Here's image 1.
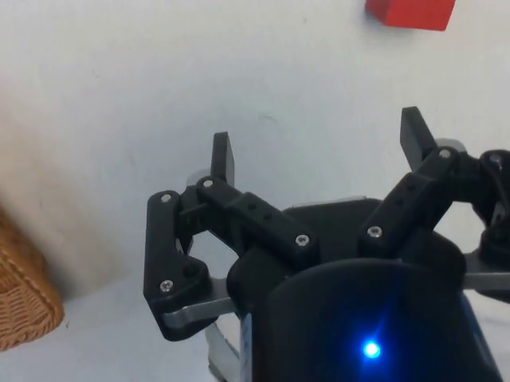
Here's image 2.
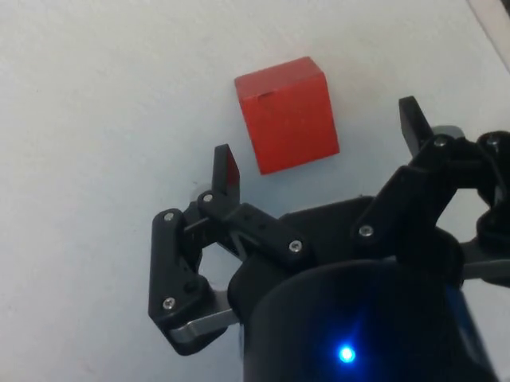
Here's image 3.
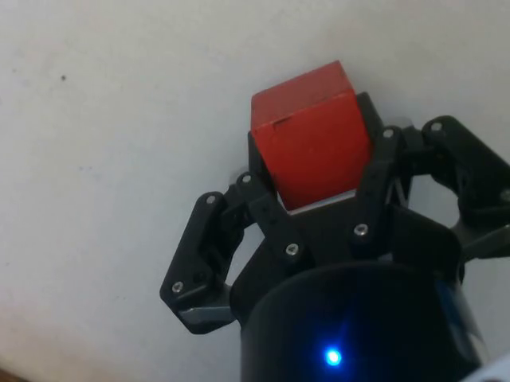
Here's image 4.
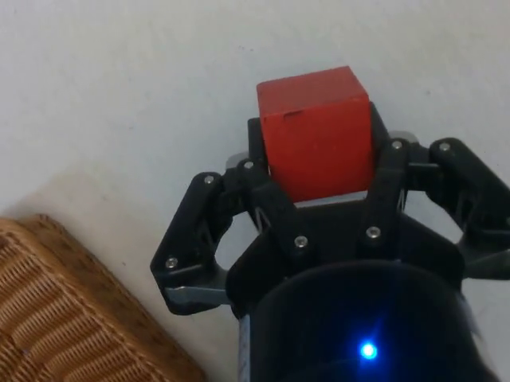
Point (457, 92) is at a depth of 14 inches.
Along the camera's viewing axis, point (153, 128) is 15 inches out.
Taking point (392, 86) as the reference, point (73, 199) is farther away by 3 inches.
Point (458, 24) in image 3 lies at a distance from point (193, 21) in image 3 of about 6 inches.
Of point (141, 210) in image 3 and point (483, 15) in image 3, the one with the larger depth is point (141, 210) in image 3.
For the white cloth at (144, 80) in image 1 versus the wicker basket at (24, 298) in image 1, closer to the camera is the white cloth.
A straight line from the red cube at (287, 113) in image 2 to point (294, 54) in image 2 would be 2 inches long.
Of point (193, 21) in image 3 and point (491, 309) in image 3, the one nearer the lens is point (193, 21) in image 3.
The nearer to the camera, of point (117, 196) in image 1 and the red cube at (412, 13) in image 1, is the red cube at (412, 13) in image 1.
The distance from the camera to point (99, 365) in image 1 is 24 inches.
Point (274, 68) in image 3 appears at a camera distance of 12 inches.
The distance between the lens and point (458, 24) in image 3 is 11 inches.
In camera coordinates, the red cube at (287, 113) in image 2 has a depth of 11 inches.
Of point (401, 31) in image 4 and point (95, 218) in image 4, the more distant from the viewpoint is point (95, 218) in image 4.
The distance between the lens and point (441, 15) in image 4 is 13 inches.
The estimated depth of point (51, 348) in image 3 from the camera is 17 inches.
